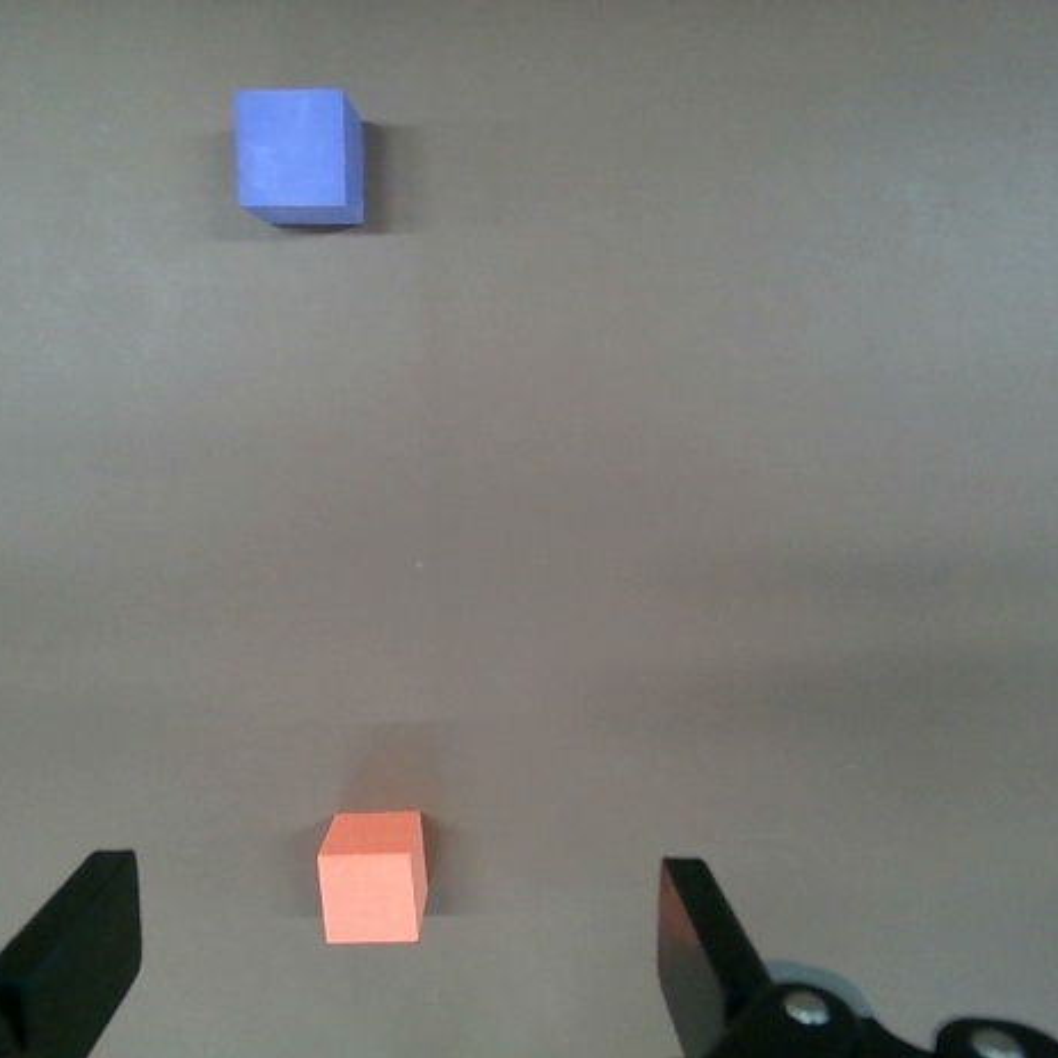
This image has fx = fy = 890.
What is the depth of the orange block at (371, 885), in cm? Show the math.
Real size: about 8.5 cm
Endpoints: (369, 811), (374, 943)
Size in pixels = sqrt((374 - 369)^2 + (943 - 811)^2) = 132 px
Distance from the camera = focal length * real size / size in pixels = 890 * 8.5 / 132 = 57.3 cm
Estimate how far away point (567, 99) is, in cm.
52.4
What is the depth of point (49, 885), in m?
0.643
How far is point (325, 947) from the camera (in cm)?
64.2
